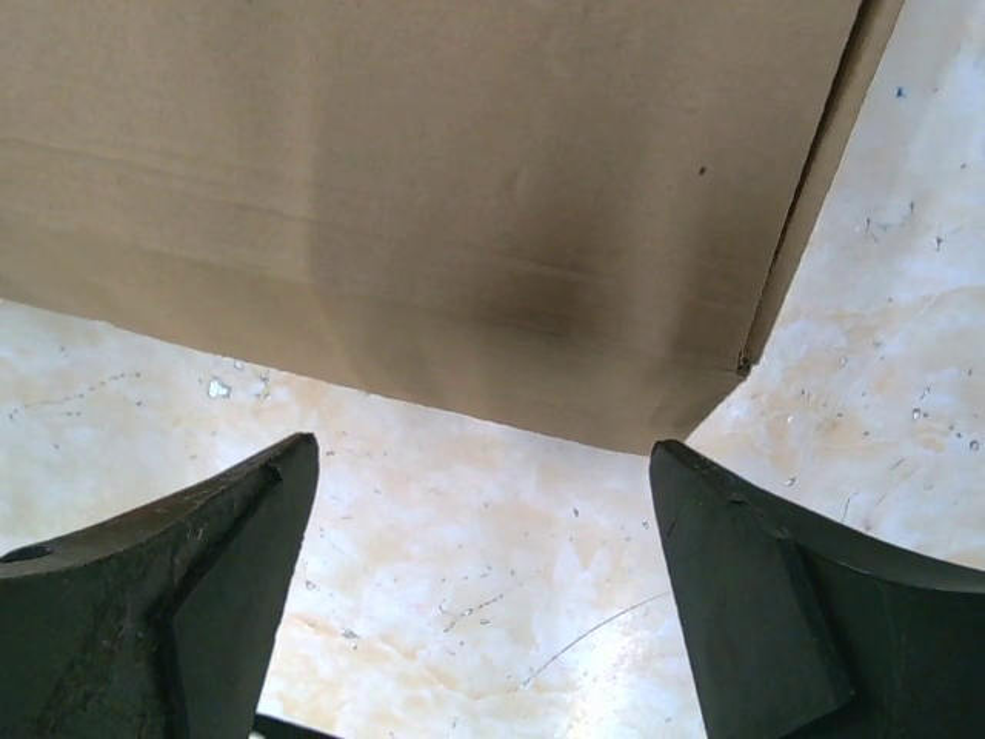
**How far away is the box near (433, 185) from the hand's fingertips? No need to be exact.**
7 centimetres

